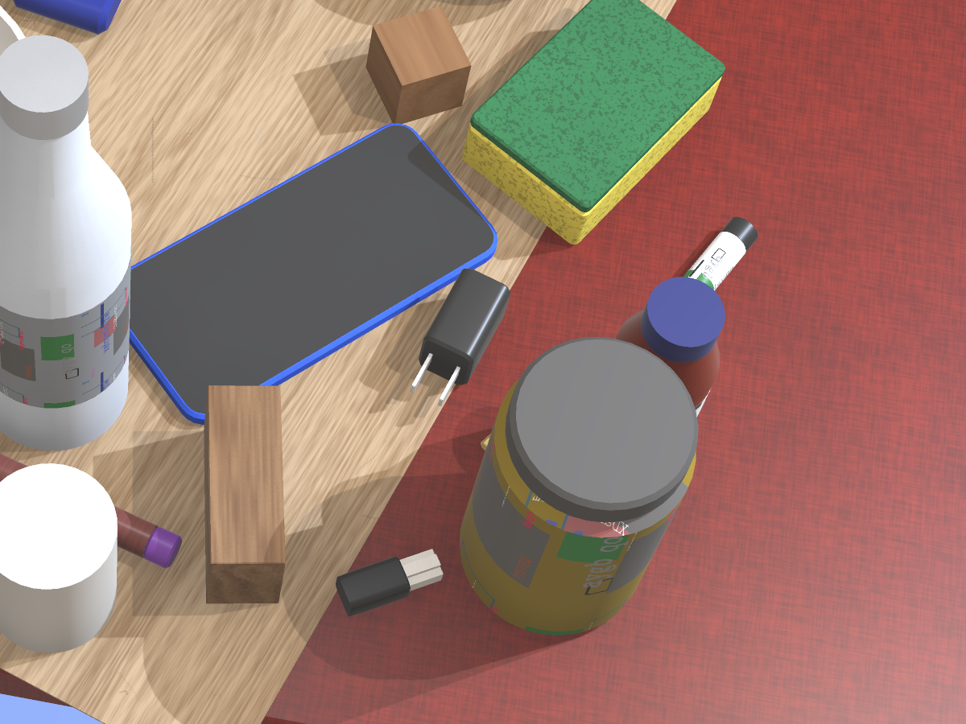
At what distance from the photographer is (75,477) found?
36.43 inches

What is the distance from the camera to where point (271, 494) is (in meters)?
0.960

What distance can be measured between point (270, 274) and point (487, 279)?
0.301 ft

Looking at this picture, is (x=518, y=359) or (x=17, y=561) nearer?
(x=17, y=561)

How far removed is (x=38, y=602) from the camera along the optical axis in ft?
3.007

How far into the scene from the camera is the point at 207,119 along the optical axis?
108.2 centimetres

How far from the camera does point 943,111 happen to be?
113.9 cm

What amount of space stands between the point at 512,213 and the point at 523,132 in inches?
1.58

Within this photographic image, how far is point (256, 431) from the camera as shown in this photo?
38.23 inches

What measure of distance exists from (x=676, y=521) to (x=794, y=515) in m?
0.050

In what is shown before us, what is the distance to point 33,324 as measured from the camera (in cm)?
90.4

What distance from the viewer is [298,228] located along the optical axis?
3.458ft

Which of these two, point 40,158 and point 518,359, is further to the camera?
point 518,359

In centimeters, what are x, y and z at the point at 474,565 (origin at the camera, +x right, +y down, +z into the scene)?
(-0.3, 8.0, 98.0)

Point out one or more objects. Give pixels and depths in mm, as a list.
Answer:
- battery (724, 252): 1072 mm
- sponge (592, 113): 1069 mm

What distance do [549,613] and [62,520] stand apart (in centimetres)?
19.3

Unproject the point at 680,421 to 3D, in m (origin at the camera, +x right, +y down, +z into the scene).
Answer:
(0.072, 0.022, 0.904)
